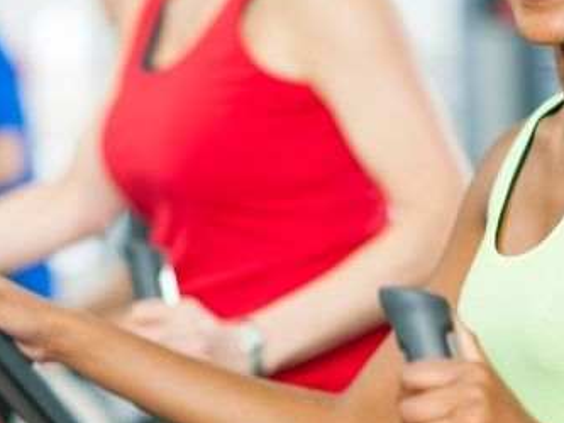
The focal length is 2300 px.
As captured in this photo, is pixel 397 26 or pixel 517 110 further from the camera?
pixel 517 110

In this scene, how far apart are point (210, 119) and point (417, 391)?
3.78 feet

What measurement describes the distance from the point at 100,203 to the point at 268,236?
32 cm

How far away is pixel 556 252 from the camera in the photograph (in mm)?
1506

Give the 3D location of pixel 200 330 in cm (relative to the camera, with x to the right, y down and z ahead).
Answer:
(-7, 11, 209)

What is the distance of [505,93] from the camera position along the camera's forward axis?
237 inches

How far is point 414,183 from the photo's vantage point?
2255 mm

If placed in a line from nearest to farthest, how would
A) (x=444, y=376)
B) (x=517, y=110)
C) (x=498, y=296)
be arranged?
(x=444, y=376), (x=498, y=296), (x=517, y=110)

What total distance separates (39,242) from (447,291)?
963mm

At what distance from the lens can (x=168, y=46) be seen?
2466mm

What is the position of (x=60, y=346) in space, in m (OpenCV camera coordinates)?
(-0.16, 0.10, 1.64)

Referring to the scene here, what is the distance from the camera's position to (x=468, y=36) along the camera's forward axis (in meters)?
6.41

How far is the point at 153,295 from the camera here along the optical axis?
2.12 m

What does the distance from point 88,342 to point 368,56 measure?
28.1 inches

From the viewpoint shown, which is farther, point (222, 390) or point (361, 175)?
point (361, 175)

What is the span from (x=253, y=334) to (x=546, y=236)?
669 mm

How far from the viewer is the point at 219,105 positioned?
2.33 metres

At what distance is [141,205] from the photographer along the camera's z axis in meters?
2.49

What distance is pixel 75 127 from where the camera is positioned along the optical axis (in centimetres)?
939

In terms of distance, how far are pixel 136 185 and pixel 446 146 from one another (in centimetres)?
36

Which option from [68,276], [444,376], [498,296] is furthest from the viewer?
[68,276]

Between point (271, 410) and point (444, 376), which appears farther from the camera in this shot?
point (271, 410)

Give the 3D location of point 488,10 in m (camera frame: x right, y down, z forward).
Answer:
(0.61, -0.59, 6.75)
